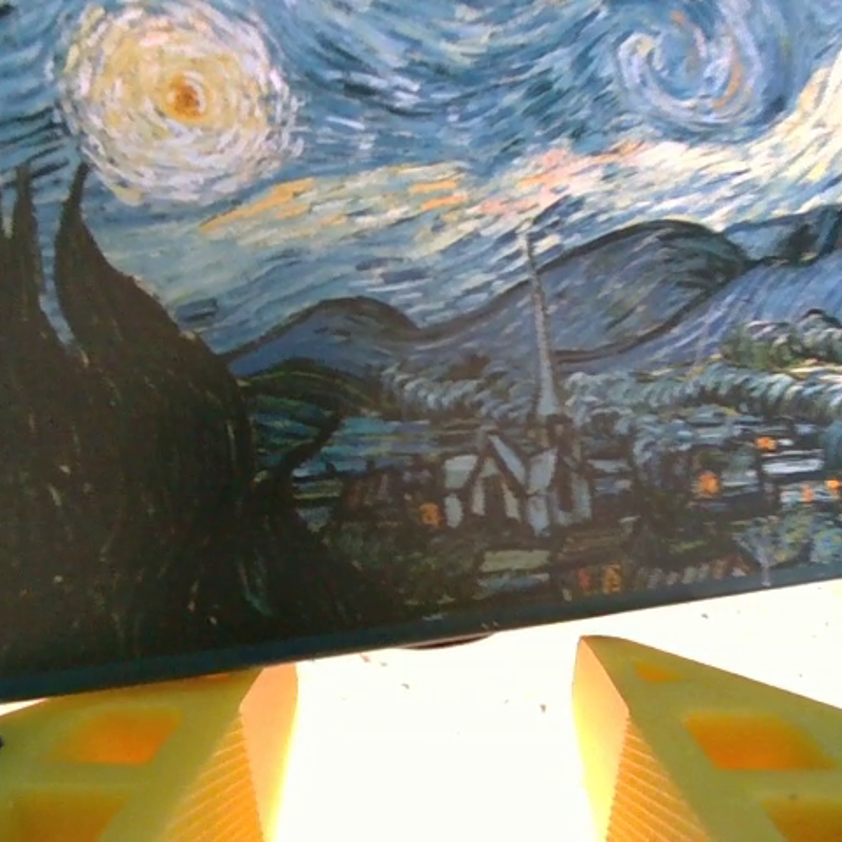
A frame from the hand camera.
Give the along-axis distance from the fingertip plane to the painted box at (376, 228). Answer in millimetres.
7 millimetres
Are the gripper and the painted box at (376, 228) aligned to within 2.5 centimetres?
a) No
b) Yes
a)
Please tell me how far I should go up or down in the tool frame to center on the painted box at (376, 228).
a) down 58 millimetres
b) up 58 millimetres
b)
